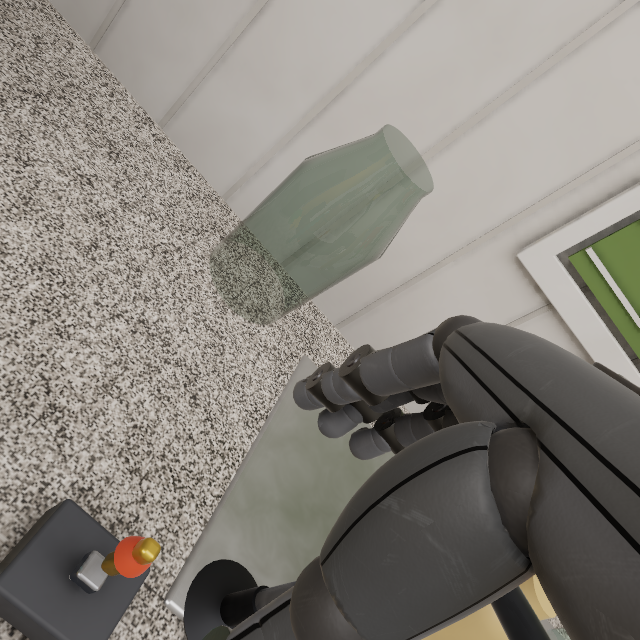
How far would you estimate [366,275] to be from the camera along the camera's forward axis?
1.419 m

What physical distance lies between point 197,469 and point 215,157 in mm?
915

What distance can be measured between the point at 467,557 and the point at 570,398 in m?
0.027

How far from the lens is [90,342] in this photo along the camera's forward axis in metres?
0.690

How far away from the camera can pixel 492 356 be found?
0.096 meters

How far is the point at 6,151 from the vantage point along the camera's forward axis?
0.731 m

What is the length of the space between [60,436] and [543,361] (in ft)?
2.077

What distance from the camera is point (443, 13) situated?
3.447ft

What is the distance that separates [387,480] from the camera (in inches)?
3.25

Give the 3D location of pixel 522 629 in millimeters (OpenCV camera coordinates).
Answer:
(139, 212, 357)

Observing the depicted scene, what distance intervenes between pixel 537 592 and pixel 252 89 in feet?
3.797

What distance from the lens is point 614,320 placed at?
124.2 cm

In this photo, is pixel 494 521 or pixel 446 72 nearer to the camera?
pixel 494 521

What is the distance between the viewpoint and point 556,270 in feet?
3.996

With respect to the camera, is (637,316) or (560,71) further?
(637,316)

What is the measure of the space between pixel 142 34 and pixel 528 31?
2.885 ft

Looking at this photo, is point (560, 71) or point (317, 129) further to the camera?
point (317, 129)

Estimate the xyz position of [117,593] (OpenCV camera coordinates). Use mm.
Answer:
(-203, 274, 523)

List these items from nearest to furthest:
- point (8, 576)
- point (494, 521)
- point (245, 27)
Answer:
point (494, 521), point (8, 576), point (245, 27)

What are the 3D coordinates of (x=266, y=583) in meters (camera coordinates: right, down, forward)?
(-0.073, 0.359, 0.710)

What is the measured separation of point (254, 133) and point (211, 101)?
0.428 feet

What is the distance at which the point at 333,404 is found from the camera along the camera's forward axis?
169 millimetres

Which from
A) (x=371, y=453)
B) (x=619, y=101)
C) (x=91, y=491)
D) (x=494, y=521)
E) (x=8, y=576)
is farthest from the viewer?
(x=619, y=101)
